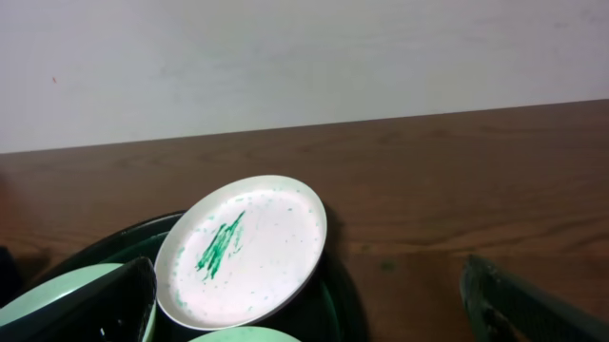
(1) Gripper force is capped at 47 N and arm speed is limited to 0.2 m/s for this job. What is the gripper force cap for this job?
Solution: 47 N
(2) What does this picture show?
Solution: White plates or dishes, one with green streaks on it, sit in a dark round container on a brown wood-grain surface, with dark gripper fingers at the edges and a pale wall behind.
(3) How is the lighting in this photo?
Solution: Fairly dim
(4) Give an estimate of the distance between the point at (186, 31) and the point at (471, 175). (in cm) Leave out the unit.
Solution: 52.5
